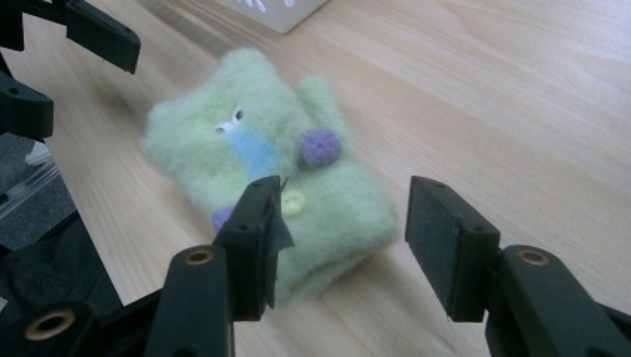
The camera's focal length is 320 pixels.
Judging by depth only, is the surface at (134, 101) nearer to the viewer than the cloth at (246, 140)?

No

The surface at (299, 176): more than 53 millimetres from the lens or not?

Yes

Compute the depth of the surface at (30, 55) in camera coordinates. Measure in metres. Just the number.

0.309

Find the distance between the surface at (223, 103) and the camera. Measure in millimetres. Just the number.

146

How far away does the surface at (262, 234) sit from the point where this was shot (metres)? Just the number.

0.075

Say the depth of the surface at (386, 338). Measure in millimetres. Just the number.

125

